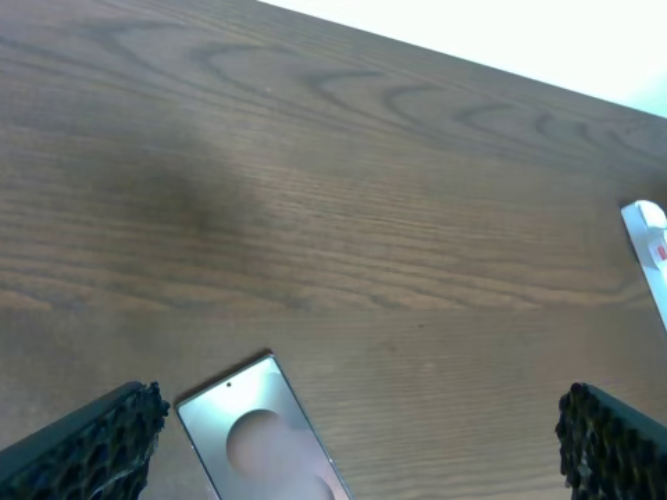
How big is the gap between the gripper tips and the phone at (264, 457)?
Approximately 251 mm.
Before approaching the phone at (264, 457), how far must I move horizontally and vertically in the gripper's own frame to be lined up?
Left 67 mm and down 193 mm.
